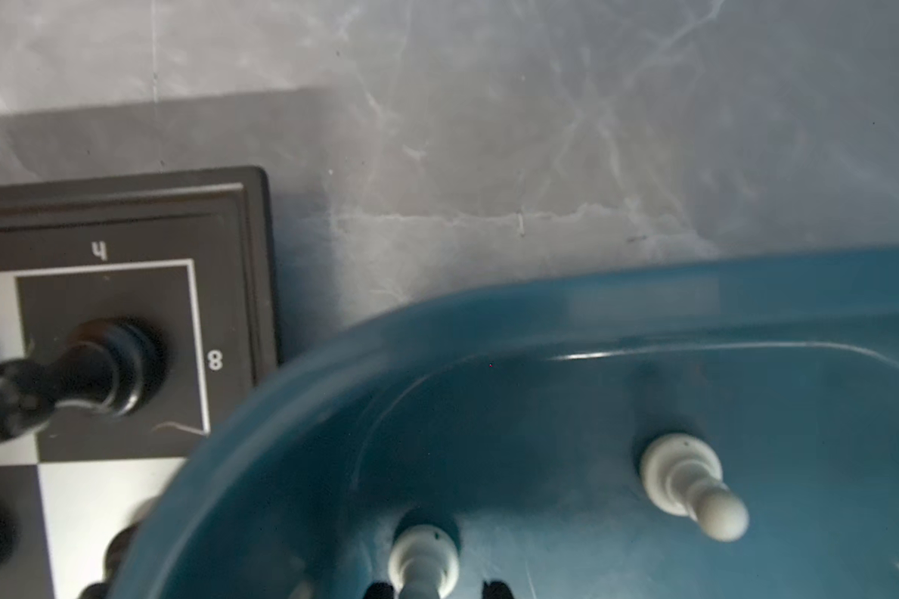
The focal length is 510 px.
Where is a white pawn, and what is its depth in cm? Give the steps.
Location: (682, 475)
Edge pixels: (661, 509), (722, 474)
Size in the image = sqrt((722 - 661)**2 + (509 - 474)**2) = 70 px
Real size ~ 1.4 cm
Depth = focal length * real size / size in the image = 510 * 1.4 / 70 = 10.2 cm
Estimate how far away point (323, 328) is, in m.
0.115
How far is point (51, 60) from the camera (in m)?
0.114
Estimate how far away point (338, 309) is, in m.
0.115
